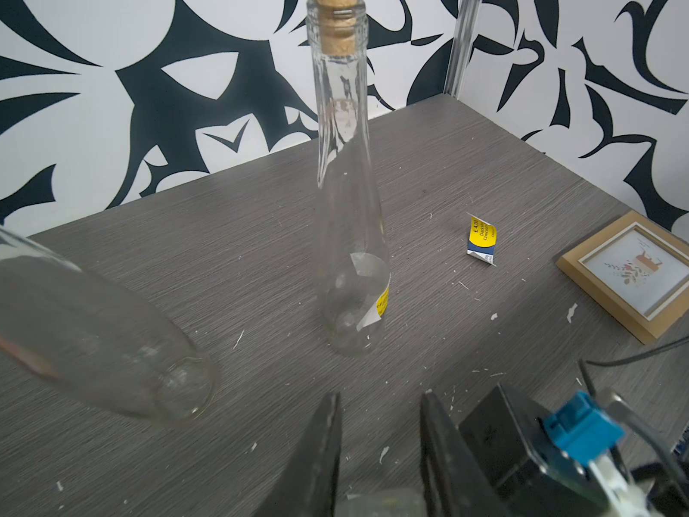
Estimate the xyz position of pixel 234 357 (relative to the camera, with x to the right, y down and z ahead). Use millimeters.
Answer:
(-131, 112, 375)

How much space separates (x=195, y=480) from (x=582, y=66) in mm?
850

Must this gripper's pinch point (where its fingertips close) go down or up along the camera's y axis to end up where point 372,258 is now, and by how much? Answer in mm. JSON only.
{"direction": "up", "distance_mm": 48}

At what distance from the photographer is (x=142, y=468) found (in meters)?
0.317

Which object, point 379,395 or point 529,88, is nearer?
point 379,395

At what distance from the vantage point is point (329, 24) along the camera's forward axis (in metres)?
0.127

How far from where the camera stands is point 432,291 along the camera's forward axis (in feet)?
1.341

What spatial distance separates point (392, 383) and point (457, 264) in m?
0.197

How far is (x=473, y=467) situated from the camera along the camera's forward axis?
64 millimetres

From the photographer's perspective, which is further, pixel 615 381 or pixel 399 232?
pixel 399 232

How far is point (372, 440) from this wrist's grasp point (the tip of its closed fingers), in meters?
0.253

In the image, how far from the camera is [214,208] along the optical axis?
52.9cm

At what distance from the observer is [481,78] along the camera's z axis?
27.63 inches

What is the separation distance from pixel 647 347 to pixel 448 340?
26.3cm

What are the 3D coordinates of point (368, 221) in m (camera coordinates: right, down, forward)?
(0.020, -0.026, 0.211)

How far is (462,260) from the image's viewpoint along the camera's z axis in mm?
436

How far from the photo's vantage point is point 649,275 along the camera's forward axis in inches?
15.13

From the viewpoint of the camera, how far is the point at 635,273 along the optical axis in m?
0.388

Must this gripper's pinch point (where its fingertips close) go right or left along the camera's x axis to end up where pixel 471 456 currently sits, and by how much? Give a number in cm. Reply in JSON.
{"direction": "right", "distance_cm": 1.9}

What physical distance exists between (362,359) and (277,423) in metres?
0.111

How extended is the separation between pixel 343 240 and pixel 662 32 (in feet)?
2.094

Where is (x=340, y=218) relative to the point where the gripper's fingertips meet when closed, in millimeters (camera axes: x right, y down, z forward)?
(-12, -74, 104)

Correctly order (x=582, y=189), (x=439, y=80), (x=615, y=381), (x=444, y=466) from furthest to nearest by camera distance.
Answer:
1. (x=439, y=80)
2. (x=582, y=189)
3. (x=615, y=381)
4. (x=444, y=466)

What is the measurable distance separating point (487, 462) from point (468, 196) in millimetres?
502

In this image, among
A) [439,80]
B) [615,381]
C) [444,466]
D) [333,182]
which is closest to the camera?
[444,466]

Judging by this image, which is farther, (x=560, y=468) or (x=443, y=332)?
(x=443, y=332)

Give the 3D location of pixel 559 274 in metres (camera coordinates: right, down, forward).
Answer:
(0.331, 0.022, 0.410)
